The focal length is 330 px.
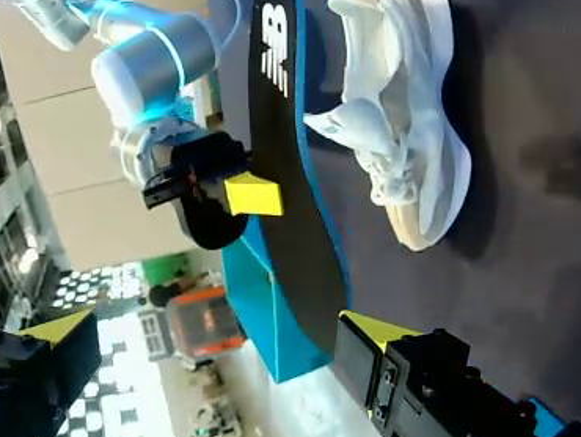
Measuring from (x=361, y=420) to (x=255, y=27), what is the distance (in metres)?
2.734

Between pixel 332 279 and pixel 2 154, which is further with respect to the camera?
pixel 2 154

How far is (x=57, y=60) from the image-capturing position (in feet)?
5.075

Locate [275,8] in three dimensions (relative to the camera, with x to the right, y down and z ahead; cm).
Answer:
(-0.3, -11.8, 16.3)

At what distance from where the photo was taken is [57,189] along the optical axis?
203.8 cm

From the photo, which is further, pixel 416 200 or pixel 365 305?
pixel 365 305

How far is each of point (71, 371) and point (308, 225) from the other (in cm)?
14.7

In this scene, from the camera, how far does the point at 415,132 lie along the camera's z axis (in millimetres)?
280

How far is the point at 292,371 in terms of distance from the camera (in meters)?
0.658

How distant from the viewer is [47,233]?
22.178 feet

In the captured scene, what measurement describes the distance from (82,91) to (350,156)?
204.0cm

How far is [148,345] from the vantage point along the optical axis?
334.8 cm

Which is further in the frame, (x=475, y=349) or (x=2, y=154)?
(x=2, y=154)

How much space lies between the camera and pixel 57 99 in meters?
1.689

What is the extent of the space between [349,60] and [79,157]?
2311mm

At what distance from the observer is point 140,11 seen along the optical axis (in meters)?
0.406

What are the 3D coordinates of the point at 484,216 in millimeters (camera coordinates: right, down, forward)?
(210, 2, 313)
